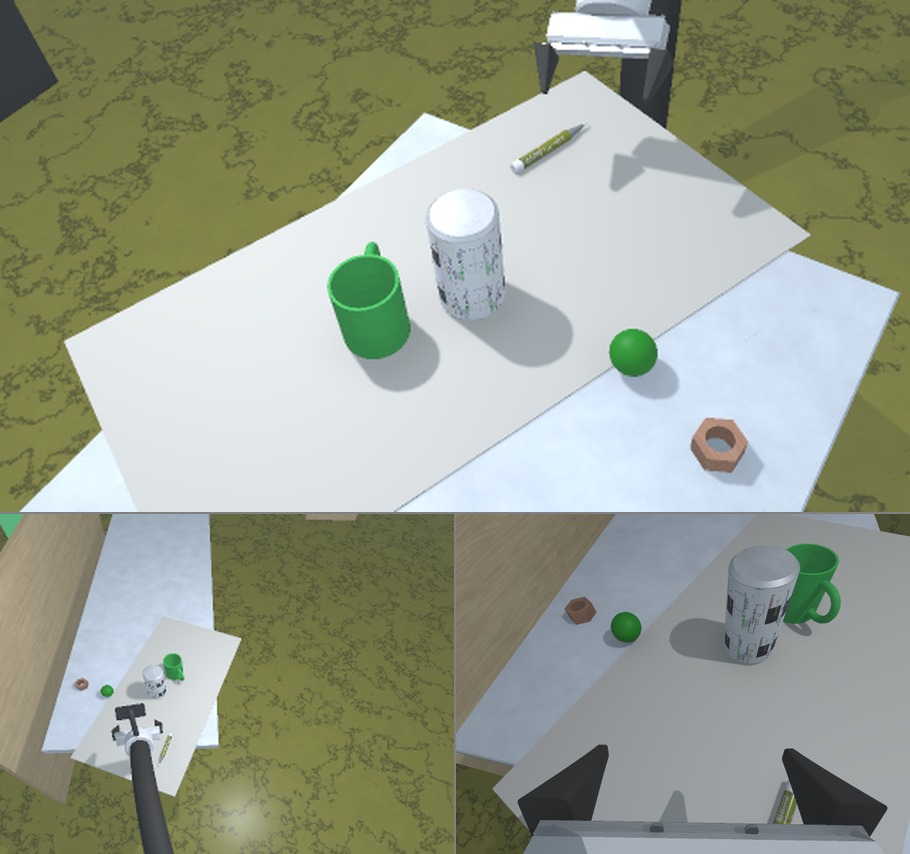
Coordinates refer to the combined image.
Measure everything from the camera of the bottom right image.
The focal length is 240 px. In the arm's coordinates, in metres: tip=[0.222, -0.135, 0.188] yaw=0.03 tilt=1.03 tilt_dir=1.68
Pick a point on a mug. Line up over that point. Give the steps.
Mug: at (812, 584)
Going straight down, the gripper lands at: (703, 787)
Gap right in the image ≈ 0.141 m
Gap up in the image ≈ 0.218 m
Image right, in the arm's axes = (cos(yaw), sin(yaw)) = (cos(0.03), sin(0.03)) = (1.000, 0.030)
Image up, in the arm's axes = (-sin(yaw), cos(yaw)) = (-0.030, 1.000)
Move = gap right · image right + gap up · image up = 0.141 · (1.000, 0.030) + 0.218 · (-0.030, 1.000) = (0.134, 0.222) m
New position = tip + move = (0.222, -0.135) + (0.134, 0.222) = (0.356, 0.087) m
Distance to move = √(0.134² + 0.222²) = 0.259 m
Lined up already (within 0.02 m)? 0.259 ≥ 0.02, so no
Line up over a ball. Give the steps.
Ball: at (625, 627)
Going straight down, the gripper lands at: (703, 787)
Gap right in the image ≈ -0.097 m
Gap up in the image ≈ 0.196 m
Image right, in the arm's axes = (cos(yaw), sin(yaw)) = (cos(0.03), sin(0.03)) = (1.000, 0.030)
Image up, in the arm's axes = (-sin(yaw), cos(yaw)) = (-0.030, 1.000)
Move = gap right · image right + gap up · image up = -0.097 · (1.000, 0.030) + 0.196 · (-0.030, 1.000) = (-0.103, 0.193) m
New position = tip + move = (0.222, -0.135) + (-0.103, 0.193) = (0.119, 0.058) m
Distance to move = √((-0.103)² + 0.193²) = 0.219 m
Lined up already (within 0.02 m)? 0.219 ≥ 0.02, so no
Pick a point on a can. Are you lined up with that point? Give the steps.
Can: at (757, 600)
Going straight down, the gripper lands at: (703, 787)
Gap right in the image ≈ 0.059 m
Gap up in the image ≈ 0.149 m
Image right, in the arm's axes = (cos(yaw), sin(yaw)) = (cos(0.03), sin(0.03)) = (1.000, 0.030)
Image up, in the arm's axes = (-sin(yaw), cos(yaw)) = (-0.030, 1.000)
Move = gap right · image right + gap up · image up = 0.059 · (1.000, 0.030) + 0.149 · (-0.030, 1.000) = (0.055, 0.151) m
New position = tip + move = (0.222, -0.135) + (0.055, 0.151) = (0.277, 0.016) m
Distance to move = √(0.055² + 0.151²) = 0.161 m
Lined up (within 0.02 m)? 0.161 ≥ 0.02, so no
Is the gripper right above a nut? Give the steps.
Nut: at (582, 614)
Going straight down, the gripper lands at: (703, 787)
Gap right in the image ≈ -0.181 m
Gap up in the image ≈ 0.252 m
Image right, in the arm's axes = (cos(yaw), sin(yaw)) = (cos(0.03), sin(0.03)) = (1.000, 0.030)
Image up, in the arm's axes = (-sin(yaw), cos(yaw)) = (-0.030, 1.000)
Move = gap right · image right + gap up · image up = -0.181 · (1.000, 0.030) + 0.252 · (-0.030, 1.000) = (-0.189, 0.247) m
New position = tip + move = (0.222, -0.135) + (-0.189, 0.247) = (0.033, 0.112) m
Distance to move = √((-0.189)² + 0.247²) = 0.311 m
Lined up (within 0.02 m)? 0.311 ≥ 0.02, so no
